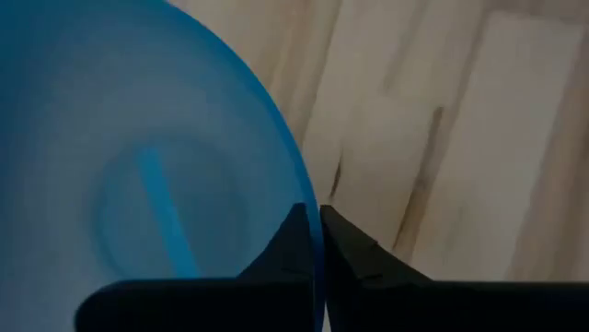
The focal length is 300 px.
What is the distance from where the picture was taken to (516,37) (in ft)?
0.468

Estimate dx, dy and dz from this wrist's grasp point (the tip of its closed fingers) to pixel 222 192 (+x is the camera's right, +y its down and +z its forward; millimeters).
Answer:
(-43, -9, 23)

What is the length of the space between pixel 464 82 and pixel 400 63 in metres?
0.032

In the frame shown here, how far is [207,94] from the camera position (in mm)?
120

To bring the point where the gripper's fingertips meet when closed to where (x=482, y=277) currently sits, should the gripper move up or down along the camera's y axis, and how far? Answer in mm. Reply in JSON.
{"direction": "down", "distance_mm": 34}

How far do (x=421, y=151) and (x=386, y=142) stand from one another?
0.018 metres

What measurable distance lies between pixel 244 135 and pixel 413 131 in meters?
0.086

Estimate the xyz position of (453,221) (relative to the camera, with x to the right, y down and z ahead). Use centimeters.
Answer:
(7.8, 2.6, 14.8)

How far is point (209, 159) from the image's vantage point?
13.1 centimetres

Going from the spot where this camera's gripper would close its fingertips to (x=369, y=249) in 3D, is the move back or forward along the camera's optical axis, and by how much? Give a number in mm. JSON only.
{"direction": "back", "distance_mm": 38}

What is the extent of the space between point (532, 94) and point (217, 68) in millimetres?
146

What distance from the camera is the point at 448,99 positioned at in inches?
5.84

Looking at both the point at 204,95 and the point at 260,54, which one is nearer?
the point at 204,95

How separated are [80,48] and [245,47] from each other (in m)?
0.078

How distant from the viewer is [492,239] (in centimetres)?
14.5

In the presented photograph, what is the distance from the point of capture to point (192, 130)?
0.129 metres

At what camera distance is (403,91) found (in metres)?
0.152

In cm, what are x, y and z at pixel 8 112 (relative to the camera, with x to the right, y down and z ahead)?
(-12.3, -2.4, 12.6)

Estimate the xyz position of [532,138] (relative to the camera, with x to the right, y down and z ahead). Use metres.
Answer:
(0.113, -0.015, 0.142)

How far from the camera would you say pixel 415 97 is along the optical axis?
15.1 centimetres

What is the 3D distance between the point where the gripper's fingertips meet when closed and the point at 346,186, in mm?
51

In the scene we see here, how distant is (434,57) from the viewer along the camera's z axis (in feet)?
0.490

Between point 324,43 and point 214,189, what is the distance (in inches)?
3.76

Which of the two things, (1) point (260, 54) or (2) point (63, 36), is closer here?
(2) point (63, 36)
